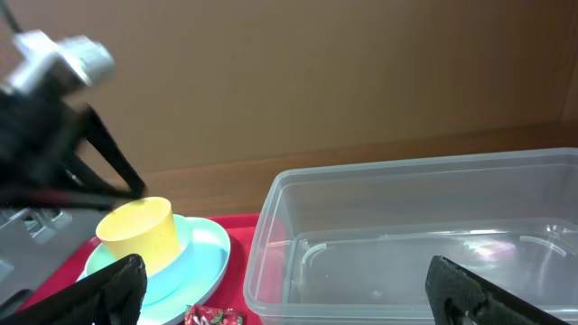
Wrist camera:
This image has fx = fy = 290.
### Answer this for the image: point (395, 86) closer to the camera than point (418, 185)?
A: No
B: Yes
A

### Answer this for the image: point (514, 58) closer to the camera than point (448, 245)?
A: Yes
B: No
B

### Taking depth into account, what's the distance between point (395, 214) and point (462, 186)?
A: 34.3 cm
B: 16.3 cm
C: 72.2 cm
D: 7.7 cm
D

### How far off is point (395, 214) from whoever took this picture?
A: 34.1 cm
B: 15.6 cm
A

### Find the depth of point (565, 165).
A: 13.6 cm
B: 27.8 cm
B

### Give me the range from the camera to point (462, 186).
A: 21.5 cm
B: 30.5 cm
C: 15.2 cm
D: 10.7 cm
B

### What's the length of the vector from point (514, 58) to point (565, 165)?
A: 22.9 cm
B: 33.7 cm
B

